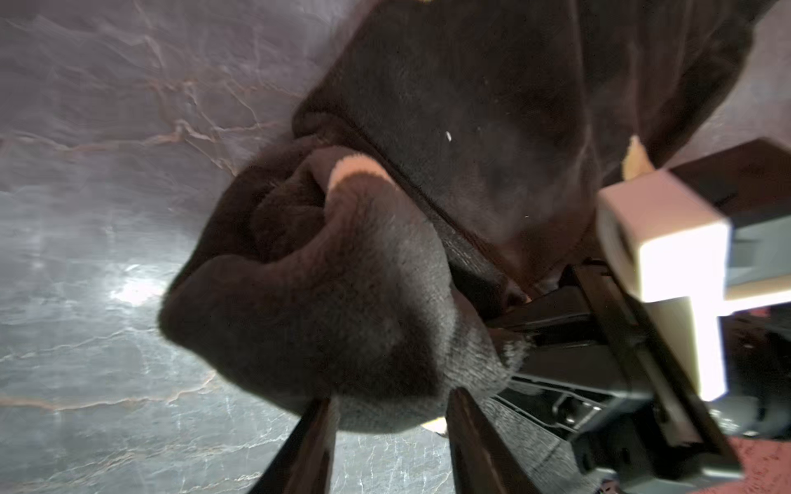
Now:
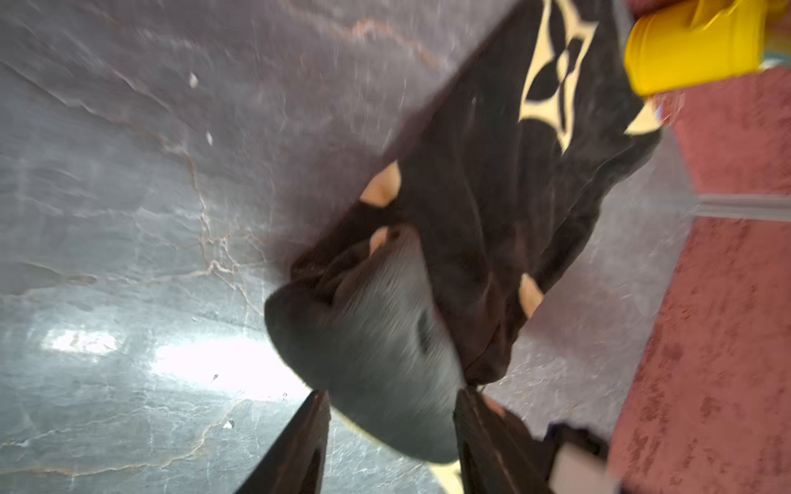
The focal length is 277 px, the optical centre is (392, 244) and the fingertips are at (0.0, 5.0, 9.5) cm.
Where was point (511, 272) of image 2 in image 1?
[615, 131]
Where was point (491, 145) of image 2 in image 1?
out of view
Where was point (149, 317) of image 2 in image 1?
[103, 204]
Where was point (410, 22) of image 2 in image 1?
out of view
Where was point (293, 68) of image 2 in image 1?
out of view
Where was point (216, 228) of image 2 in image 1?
[174, 64]
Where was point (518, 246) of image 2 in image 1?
[631, 90]
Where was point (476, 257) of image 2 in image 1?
[566, 99]
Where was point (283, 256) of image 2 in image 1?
[285, 118]
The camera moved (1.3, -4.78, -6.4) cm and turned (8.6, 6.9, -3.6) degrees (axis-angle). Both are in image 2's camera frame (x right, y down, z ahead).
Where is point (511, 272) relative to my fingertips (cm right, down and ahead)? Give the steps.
Same point in image 1: (615, 131)
Lens distortion: small, but non-square pixels can throw off triangulation
Estimated depth ≈ 31.1 cm
Right of the camera ≈ 13.3 cm
Down from the camera ≈ 3.0 cm
From the fingertips = (right, down, depth) - fingertips = (13.3, 3.0, 31.1) - (0.0, 5.0, 9.5) = (13.3, -2.0, 21.6) cm
Would the fingertips close on that exact spot? no
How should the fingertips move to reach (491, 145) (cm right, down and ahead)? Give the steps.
Same point in image 1: out of view, so can't triangulate
Estimated depth ≈ 26.0 cm
Right of the camera ≈ 9.2 cm
Down from the camera ≈ -8.8 cm
From the fingertips = (right, down, depth) - fingertips = (9.2, -8.8, 26.0) - (0.0, 5.0, 9.5) = (9.2, -13.8, 16.5) cm
Would the fingertips close on that exact spot? no
